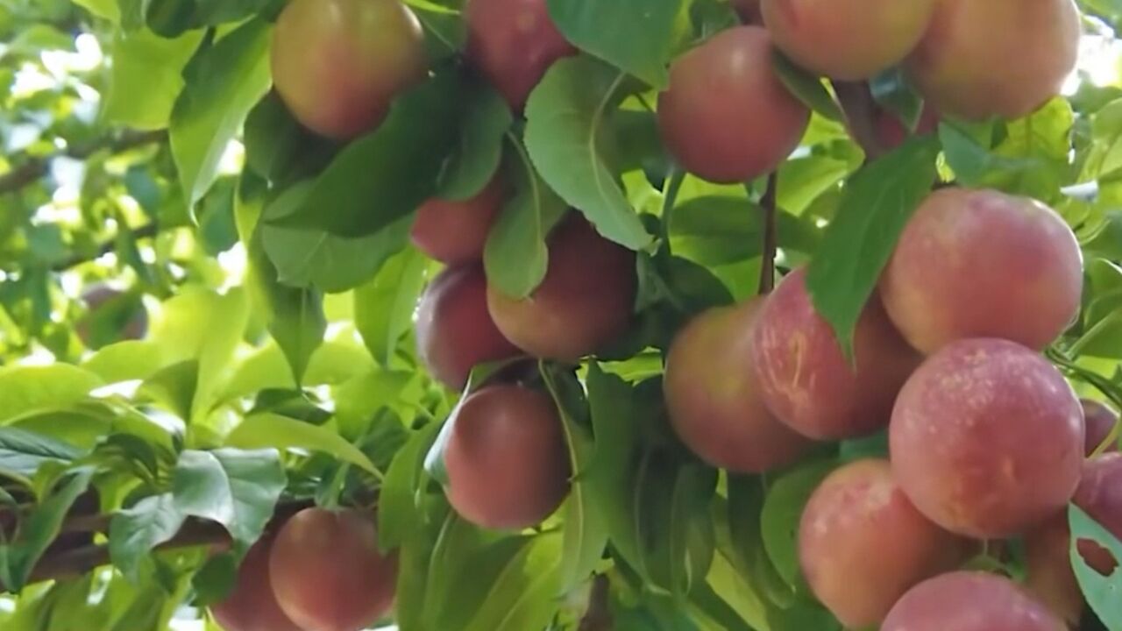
How wide is the ripening fruit at (982, 271), so I know how far to open the claw? The ripening fruit at (982, 271): about 1.8 inches.
which of the green leaf at (579, 494) and the ripening fruit at (982, 271) does the camera see from farther away The green leaf is the farther one.
